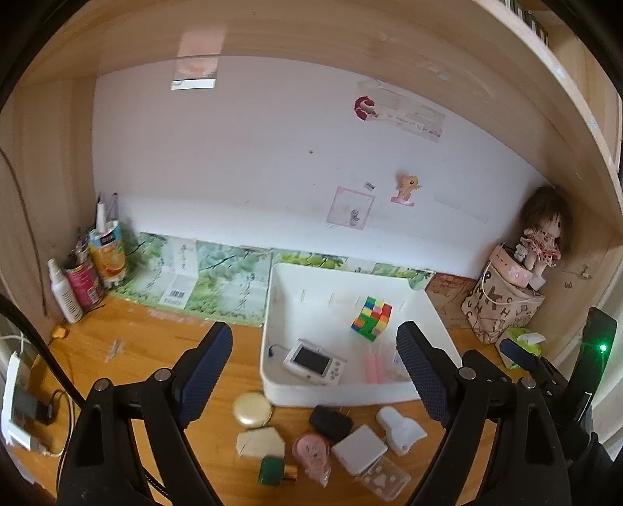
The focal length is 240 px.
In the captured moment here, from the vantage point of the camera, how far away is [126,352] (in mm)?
289

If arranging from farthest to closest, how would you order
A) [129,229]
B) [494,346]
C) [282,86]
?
[494,346] > [129,229] > [282,86]

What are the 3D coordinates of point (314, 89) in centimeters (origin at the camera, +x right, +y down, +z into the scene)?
(0.4, -26.7, 30.3)

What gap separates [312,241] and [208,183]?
22.1 cm

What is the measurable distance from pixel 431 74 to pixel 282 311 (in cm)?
52.5

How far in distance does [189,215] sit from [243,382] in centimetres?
31.2

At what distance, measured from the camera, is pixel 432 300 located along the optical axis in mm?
564

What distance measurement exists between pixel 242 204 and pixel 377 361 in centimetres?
37.3

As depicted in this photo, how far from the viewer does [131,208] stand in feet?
1.25

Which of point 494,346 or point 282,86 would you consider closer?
point 282,86

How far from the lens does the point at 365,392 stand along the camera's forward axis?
10.82 inches

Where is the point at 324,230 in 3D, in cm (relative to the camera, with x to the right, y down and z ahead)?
(2.4, -5.6, 44.3)

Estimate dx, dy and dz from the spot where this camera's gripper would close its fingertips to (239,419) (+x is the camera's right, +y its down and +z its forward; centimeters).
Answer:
(-9.6, 17.5, 12.6)

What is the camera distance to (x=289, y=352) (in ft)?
1.17

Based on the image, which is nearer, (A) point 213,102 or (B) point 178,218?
(A) point 213,102

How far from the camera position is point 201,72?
0.27m

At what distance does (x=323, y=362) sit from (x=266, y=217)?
0.27 meters

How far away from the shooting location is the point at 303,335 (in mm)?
420

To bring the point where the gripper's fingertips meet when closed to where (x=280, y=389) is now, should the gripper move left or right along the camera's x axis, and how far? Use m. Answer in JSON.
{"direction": "left", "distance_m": 0.036}

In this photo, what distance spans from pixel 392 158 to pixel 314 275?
262 millimetres

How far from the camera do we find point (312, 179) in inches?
15.32

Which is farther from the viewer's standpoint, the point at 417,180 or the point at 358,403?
the point at 417,180

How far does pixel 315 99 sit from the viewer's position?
0.31 m

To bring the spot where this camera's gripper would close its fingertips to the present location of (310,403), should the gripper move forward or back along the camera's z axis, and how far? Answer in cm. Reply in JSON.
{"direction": "forward", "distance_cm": 15.8}

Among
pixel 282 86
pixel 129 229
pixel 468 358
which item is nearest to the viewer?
pixel 468 358

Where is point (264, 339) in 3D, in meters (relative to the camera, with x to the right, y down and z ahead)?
(-0.063, 0.104, 0.298)

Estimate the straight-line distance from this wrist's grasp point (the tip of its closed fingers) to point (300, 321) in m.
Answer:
0.33
